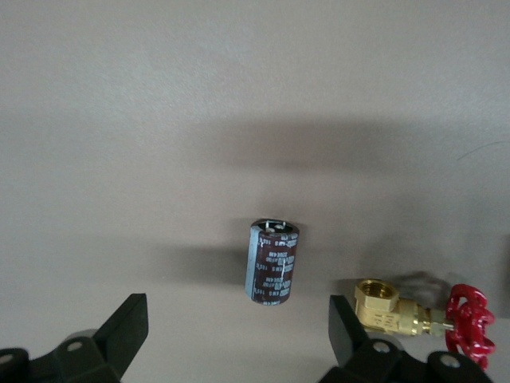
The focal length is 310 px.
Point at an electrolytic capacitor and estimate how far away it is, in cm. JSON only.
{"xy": [272, 262], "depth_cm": 18.2}
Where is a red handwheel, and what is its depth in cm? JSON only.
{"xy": [472, 325], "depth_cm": 16.8}
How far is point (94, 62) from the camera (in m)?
0.189
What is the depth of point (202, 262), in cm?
21.6
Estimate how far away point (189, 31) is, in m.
0.182
